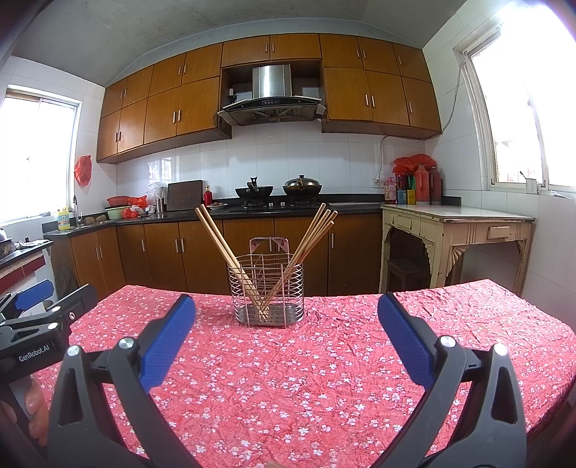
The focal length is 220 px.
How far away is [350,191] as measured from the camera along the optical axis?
1.970m

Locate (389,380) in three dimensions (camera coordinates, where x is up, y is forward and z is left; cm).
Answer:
(-20.7, 23.9, -14.6)

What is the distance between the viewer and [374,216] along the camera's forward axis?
145.8 cm

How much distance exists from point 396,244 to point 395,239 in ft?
0.147

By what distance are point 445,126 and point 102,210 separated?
11.796 ft

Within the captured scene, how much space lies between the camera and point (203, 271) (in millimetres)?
1596

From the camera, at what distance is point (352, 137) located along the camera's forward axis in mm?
1880

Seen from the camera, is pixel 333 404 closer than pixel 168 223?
Yes

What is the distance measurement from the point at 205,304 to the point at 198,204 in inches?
66.03

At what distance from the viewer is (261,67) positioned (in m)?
1.506

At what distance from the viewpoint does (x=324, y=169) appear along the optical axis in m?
1.948

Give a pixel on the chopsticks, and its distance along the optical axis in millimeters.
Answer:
(220, 245), 405 millimeters

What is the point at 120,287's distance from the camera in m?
1.592

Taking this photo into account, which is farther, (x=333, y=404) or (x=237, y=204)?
(x=237, y=204)

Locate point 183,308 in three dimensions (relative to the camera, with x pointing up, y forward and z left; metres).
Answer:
(-0.036, 0.096, 0.051)

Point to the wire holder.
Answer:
(266, 288)

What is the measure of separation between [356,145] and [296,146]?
0.565 metres

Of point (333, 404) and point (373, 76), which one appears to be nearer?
point (333, 404)

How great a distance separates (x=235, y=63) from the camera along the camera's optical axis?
1460 millimetres
